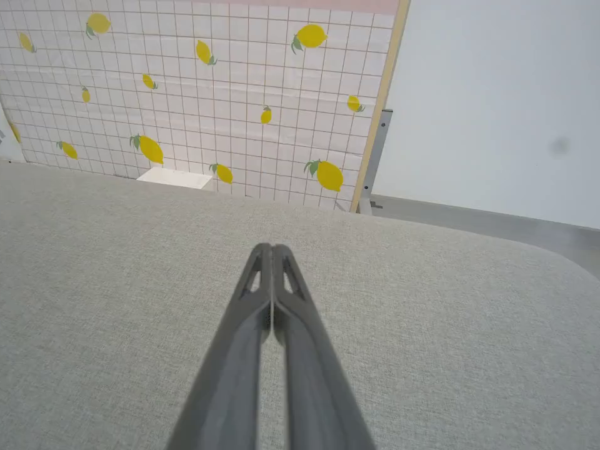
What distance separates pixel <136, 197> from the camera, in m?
0.411 meters
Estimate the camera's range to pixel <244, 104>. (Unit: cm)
85.3 centimeters
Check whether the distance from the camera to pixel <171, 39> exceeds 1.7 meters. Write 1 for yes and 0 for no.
0
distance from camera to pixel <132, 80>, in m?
0.846 meters
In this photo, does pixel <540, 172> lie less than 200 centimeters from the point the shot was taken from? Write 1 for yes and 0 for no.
1
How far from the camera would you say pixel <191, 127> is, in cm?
90.9 centimeters
